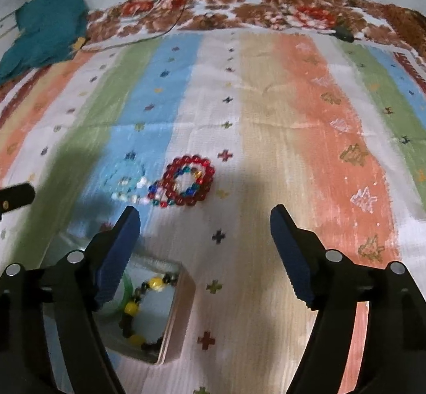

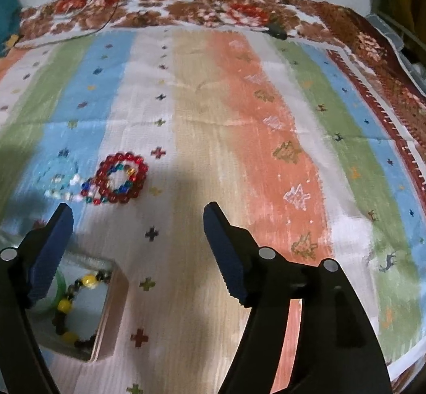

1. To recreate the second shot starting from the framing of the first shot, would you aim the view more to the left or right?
right
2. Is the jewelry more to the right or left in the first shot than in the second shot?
right
